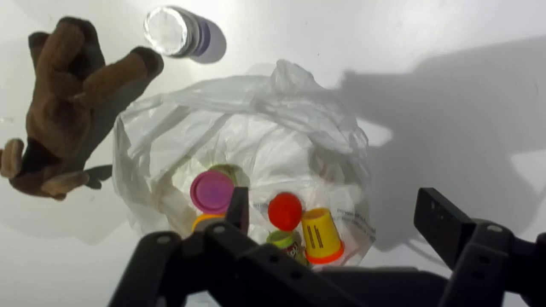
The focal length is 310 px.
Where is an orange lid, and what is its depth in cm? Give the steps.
Location: (320, 235)
Endpoints: (317, 208), (327, 263)
Size in pixels = sqrt((327 - 317)^2 + (263 - 208)^2) = 56 px
True size ≈ 6.9 cm
Depth = focal length * true size / size in pixels = 310 * 6.9 / 56 = 38.2 cm
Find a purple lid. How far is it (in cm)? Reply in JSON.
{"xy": [212, 191], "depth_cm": 35.6}
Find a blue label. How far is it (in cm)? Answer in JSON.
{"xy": [172, 33], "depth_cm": 27.3}
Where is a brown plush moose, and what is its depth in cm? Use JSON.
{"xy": [59, 119], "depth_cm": 29.7}
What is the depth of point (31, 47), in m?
0.335
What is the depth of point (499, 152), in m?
0.391
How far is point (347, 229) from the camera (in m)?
0.401
